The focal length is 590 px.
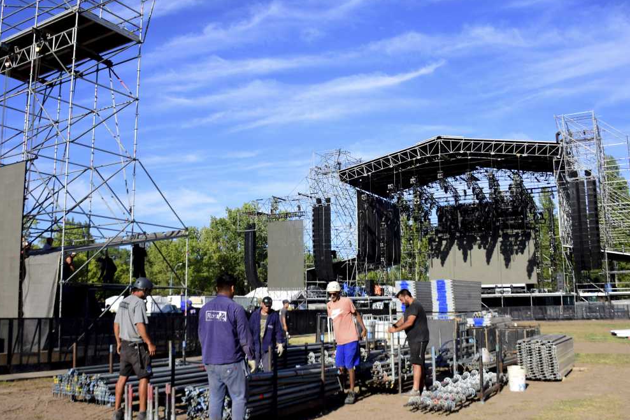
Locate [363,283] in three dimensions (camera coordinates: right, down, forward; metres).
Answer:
(3.72, 5.65, 45.88)

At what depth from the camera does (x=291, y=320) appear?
26616 mm

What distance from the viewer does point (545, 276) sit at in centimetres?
6177

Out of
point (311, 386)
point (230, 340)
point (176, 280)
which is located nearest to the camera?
point (230, 340)

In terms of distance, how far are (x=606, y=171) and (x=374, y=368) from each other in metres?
33.7

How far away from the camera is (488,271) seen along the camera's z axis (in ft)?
145

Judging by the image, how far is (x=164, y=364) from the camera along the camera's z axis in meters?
10.8

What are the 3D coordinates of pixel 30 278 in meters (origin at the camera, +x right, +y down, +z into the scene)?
(-8.27, 1.98, 16.93)

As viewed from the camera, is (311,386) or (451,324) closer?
(311,386)

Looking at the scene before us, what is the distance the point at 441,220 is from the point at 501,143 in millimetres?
9530

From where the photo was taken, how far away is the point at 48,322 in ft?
45.8

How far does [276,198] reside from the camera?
4296 cm

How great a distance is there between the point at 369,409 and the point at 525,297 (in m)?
37.3

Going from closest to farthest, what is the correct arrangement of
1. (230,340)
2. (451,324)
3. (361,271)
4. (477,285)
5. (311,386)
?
(230,340)
(311,386)
(451,324)
(477,285)
(361,271)

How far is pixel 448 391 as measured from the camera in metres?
8.71

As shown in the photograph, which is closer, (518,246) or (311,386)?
(311,386)

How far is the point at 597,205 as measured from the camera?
119 feet

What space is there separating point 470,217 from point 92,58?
31.2m

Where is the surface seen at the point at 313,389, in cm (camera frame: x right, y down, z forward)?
(-3, 260, 860)

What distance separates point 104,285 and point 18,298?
8.43 ft

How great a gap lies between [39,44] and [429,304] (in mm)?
15730

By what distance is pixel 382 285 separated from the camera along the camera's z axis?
151ft

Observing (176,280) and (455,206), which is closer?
(455,206)
